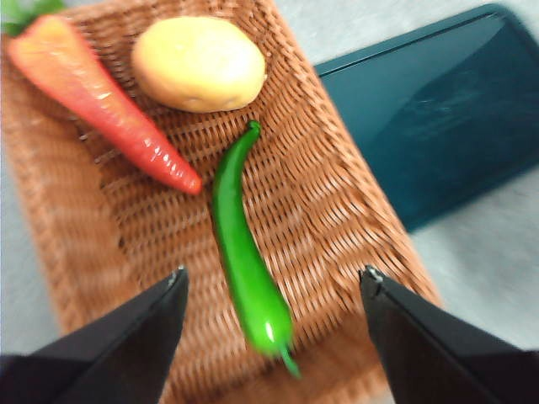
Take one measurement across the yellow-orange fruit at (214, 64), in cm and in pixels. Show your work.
Real size: about 9.0 cm
Edge pixels: (132, 64), (266, 64)
Apparent size = 266 - 132 = 134 px
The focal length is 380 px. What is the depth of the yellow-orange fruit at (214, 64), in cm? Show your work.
Depth = focal length * real size / apparent size = 380 * 9.0 / 134 = 25.5 cm
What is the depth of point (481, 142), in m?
0.333
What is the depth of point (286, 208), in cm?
28.3
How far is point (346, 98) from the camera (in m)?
0.330
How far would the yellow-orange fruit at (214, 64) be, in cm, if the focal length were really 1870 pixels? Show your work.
Depth = focal length * real size / apparent size = 1870 * 9.0 / 134 = 125.6 cm
